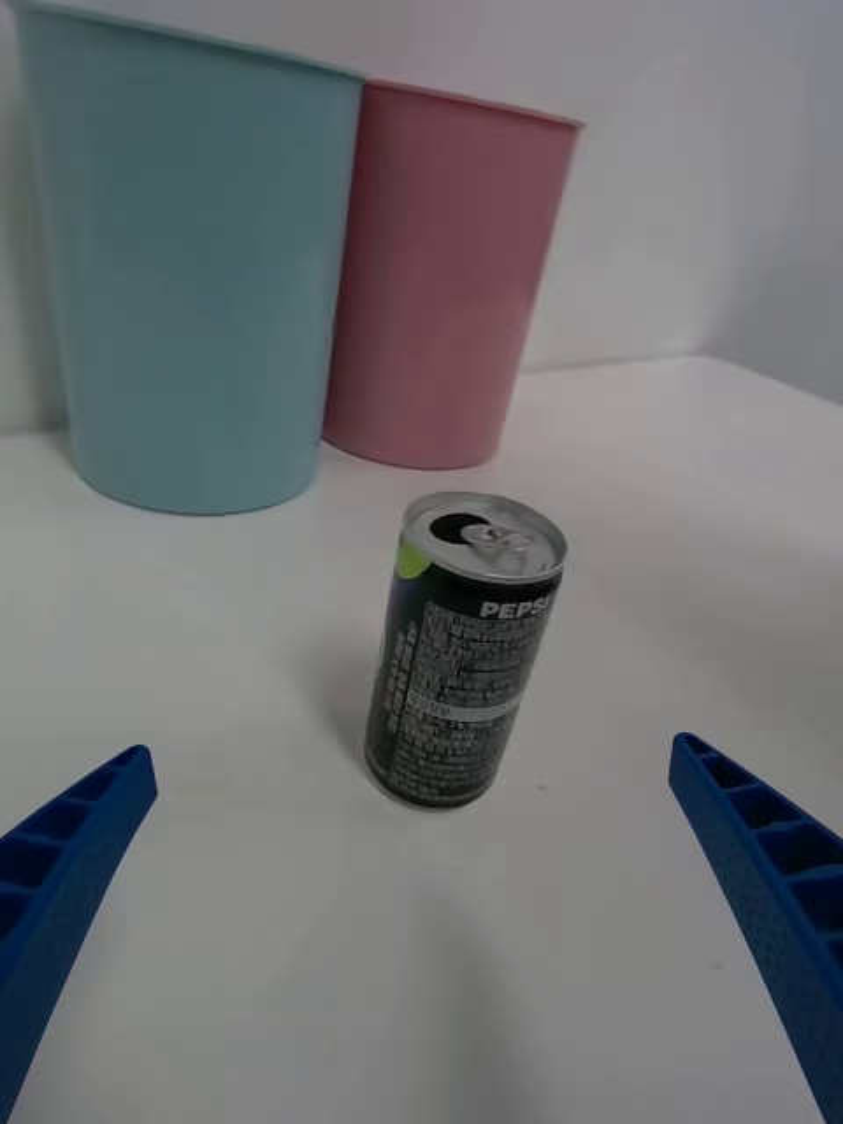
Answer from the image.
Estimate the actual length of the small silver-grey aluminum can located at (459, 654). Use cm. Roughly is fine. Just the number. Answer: 11
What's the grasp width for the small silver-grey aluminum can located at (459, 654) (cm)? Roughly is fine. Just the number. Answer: 5
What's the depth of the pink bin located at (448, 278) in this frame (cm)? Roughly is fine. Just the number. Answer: 42
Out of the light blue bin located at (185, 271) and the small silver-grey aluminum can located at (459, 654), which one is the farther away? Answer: light blue bin
